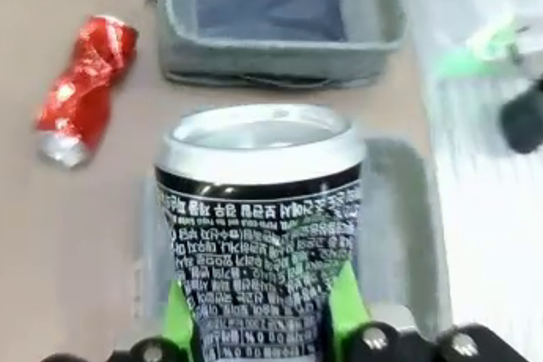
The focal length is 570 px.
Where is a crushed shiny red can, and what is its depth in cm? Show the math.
Position in the image: (74, 118)
Edge pixels: (56, 161), (114, 18)
Apparent span = √((114 − 56)² + (161 − 18)²) = 154 px
Physical span ≈ 13.4 cm
Depth = focal length × physical span / apparent span = 570 × 13.4 / 154 = 49.6 cm
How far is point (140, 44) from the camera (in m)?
0.539
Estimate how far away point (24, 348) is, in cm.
43.3
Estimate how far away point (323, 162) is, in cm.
11.2
